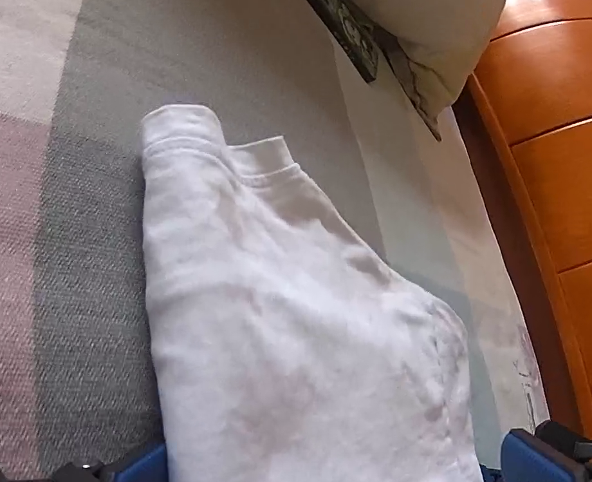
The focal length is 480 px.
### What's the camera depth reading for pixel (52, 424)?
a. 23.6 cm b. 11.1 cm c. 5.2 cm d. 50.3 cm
b

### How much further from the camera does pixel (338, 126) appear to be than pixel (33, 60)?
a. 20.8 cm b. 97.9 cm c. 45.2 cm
a

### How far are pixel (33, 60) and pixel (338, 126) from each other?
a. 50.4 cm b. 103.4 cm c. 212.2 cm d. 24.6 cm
d

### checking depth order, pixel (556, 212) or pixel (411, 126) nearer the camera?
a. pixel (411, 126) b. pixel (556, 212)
a

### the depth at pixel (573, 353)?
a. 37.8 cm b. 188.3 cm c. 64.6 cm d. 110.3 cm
c

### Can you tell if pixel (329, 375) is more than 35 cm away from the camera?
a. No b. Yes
a

